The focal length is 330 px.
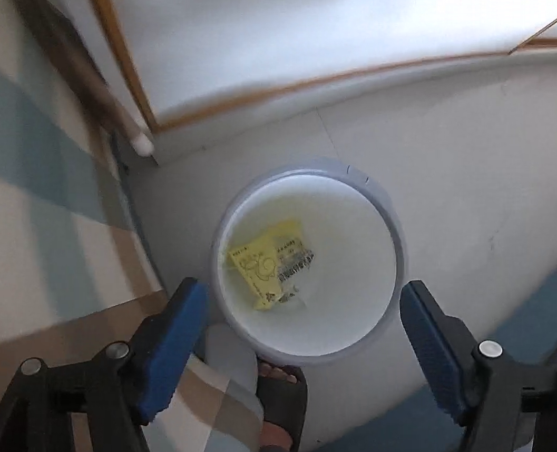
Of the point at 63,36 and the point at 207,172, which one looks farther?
the point at 207,172

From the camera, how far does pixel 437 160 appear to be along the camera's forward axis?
585 millimetres

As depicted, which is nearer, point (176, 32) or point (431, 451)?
point (176, 32)

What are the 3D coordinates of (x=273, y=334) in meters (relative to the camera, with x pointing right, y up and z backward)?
(-0.007, -0.116, -0.333)

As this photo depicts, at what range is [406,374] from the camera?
0.53 meters

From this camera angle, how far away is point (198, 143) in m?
0.48

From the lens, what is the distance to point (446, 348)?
0.240 feet

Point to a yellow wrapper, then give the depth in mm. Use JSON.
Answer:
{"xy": [268, 264], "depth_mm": 463}

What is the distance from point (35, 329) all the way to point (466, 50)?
2.252ft

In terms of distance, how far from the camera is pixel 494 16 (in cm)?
34.1

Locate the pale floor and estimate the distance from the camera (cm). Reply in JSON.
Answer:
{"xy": [487, 188], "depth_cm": 60.2}

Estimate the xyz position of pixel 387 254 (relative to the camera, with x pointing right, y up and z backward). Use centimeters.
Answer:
(11.6, -3.2, -33.5)

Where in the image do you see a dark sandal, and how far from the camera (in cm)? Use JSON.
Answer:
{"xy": [284, 393], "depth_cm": 45.3}

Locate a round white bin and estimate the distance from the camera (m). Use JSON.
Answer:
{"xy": [309, 262], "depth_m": 0.484}

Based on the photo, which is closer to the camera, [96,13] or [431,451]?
[96,13]

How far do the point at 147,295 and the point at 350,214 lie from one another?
0.24 m

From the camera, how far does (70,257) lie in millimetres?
155

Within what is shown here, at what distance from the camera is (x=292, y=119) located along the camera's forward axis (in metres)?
0.54

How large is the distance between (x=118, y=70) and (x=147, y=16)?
0.06 m

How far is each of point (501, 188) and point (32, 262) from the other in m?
0.80

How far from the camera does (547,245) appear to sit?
62.5cm
